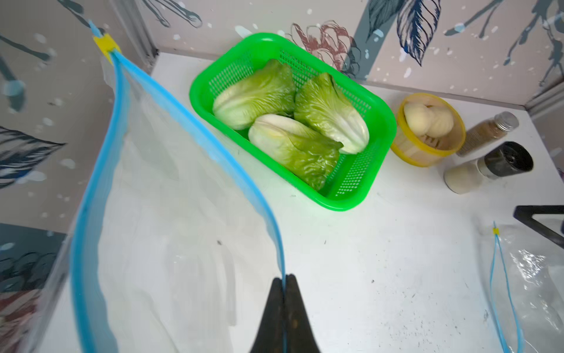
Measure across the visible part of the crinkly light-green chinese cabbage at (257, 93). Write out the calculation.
Actual size ~ 17.0 cm
Edge pixels: (212, 107), (294, 83)
Size in pixels = sqrt((294 - 212)**2 + (107 - 83)**2) = 85 px
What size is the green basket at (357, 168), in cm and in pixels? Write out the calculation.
Actual size ~ 37.5 cm
Edge pixels: (220, 57), (377, 171)
Size in pixels = sqrt((377 - 220)**2 + (171 - 57)**2) = 194 px
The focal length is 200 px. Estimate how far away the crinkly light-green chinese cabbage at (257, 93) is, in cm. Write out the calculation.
Distance = focal length * actual size / size in pixels = 200 * 17.0 / 85 = 40.0 cm
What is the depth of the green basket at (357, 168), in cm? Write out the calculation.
Distance = focal length * actual size / size in pixels = 200 * 37.5 / 194 = 38.7 cm
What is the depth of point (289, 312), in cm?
7.1
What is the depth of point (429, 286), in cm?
38.6
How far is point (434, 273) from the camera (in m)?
0.397
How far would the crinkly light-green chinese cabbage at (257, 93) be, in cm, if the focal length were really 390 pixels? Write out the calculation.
Distance = focal length * actual size / size in pixels = 390 * 17.0 / 85 = 78.0 cm
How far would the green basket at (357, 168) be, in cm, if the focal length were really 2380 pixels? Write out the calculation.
Distance = focal length * actual size / size in pixels = 2380 * 37.5 / 194 = 460.1 cm
